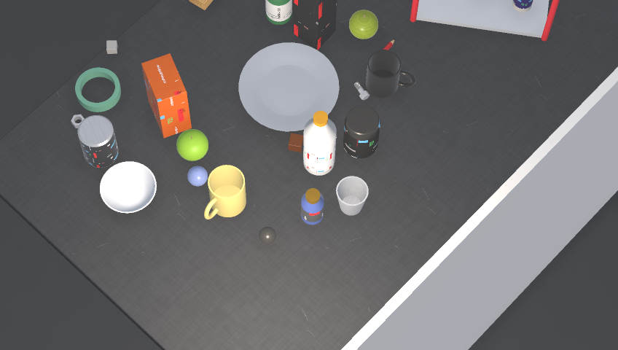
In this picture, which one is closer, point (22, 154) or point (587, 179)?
point (22, 154)

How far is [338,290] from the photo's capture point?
10.070 ft

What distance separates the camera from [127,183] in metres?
3.160

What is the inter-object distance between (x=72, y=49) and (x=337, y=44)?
119.4cm

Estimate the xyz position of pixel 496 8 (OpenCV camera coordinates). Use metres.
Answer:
(0.420, -0.373, 3.339)

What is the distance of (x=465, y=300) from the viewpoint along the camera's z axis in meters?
3.311

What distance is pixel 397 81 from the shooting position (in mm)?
3222

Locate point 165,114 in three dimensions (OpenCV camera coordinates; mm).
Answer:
(-299, -127, 3115)

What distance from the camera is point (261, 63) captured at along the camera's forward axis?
327.3cm

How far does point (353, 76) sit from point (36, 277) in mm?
1175

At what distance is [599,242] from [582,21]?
0.872 metres

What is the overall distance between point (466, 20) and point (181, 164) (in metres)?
0.715

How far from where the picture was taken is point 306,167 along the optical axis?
3.172 m

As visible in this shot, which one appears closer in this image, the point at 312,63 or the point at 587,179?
the point at 312,63

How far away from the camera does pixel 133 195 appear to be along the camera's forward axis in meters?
3.149

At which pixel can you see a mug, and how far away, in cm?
[226, 192], 315.4 cm

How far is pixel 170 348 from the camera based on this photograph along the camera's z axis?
3.014m

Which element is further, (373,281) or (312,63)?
(312,63)
